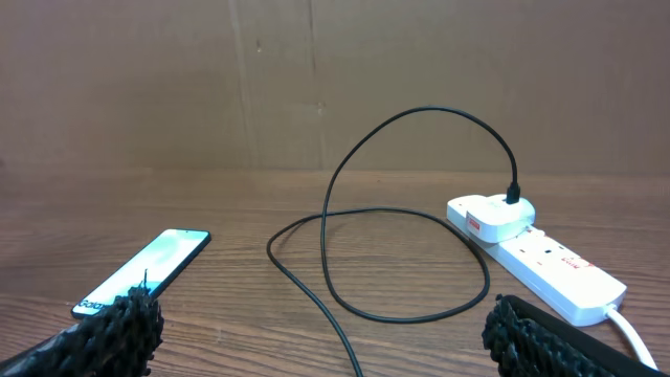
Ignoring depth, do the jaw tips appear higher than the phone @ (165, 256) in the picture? No.
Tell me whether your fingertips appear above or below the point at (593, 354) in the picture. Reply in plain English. In the picture, the fingertips are above the point at (593, 354).
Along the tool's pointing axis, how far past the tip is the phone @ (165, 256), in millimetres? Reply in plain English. The fingertips would draw even with the phone @ (165, 256) after a forward move of 277 millimetres.
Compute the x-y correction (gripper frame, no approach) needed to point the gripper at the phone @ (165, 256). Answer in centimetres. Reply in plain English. To center the phone @ (165, 256) on the tool axis, the gripper moves 21.0 centimetres left and 18.4 centimetres down.
